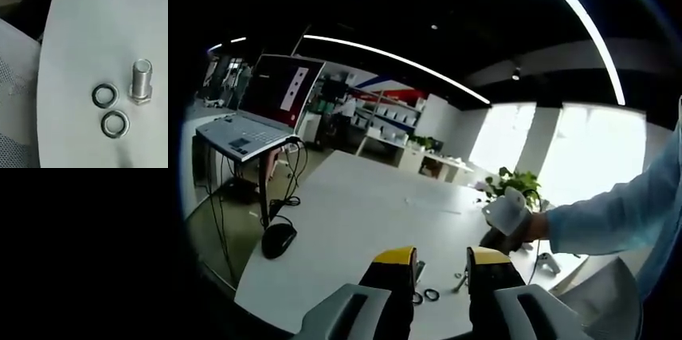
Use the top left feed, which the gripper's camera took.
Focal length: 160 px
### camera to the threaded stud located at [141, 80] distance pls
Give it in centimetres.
15.6 centimetres.

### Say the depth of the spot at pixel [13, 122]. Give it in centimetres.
23.3 centimetres.

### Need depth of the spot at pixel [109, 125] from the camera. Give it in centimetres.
19.5 centimetres.

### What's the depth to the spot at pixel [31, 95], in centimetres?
28.1 centimetres.

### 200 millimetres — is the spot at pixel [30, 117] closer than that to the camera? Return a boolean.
False

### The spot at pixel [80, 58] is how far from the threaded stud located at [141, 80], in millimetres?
127 millimetres.

